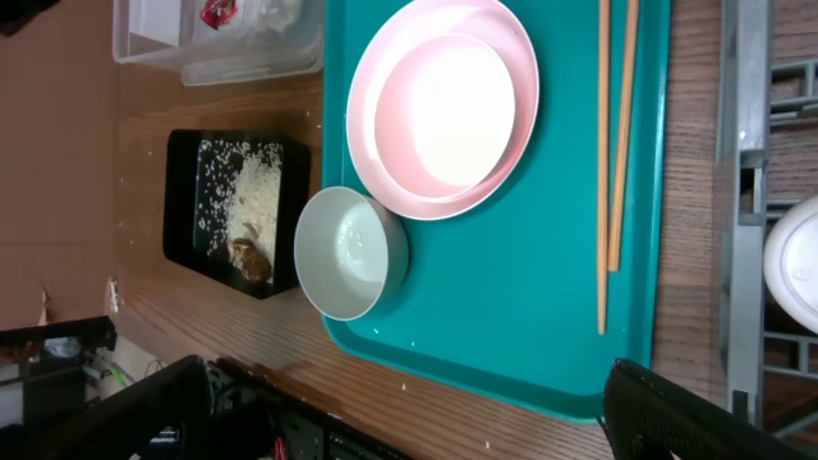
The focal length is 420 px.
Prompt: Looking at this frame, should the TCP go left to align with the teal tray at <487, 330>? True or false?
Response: False.

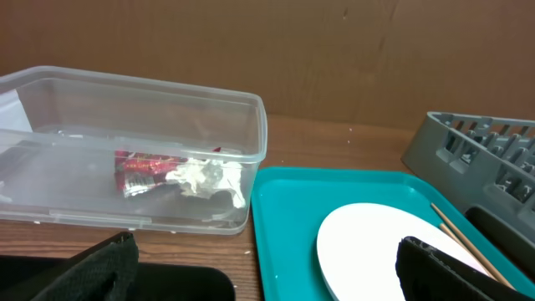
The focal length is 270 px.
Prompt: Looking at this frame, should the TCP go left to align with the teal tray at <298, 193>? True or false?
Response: False.

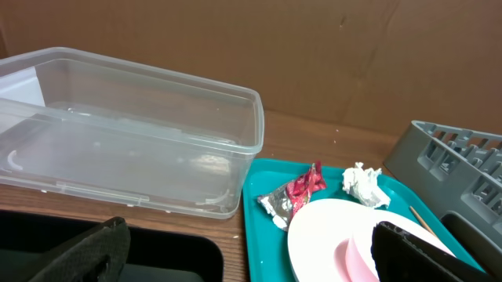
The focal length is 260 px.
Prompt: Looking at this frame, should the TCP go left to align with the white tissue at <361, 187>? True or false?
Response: False.

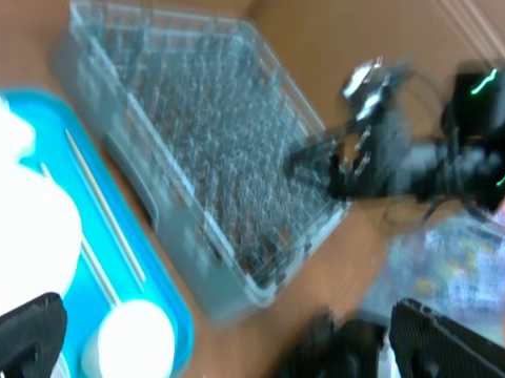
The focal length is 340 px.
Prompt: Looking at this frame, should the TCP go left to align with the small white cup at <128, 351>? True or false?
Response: True.

